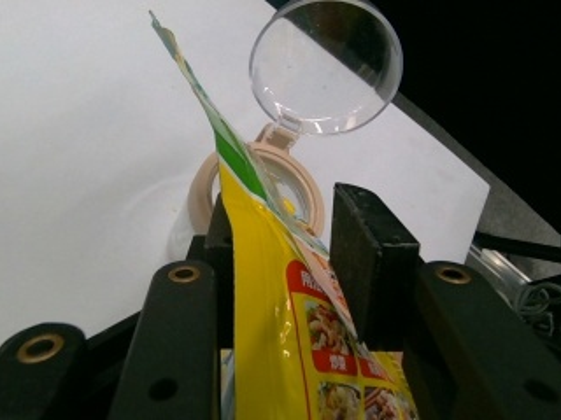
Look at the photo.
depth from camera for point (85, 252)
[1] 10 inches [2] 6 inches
[1] 10 inches
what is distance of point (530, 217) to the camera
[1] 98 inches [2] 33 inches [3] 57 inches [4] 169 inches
[3] 57 inches
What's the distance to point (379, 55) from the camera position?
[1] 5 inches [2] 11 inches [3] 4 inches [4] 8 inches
[4] 8 inches
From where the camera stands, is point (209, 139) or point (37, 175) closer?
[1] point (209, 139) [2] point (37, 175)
[2] point (37, 175)
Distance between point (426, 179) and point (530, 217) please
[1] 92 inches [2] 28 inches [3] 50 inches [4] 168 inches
[3] 50 inches
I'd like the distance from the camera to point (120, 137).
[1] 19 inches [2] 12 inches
[2] 12 inches
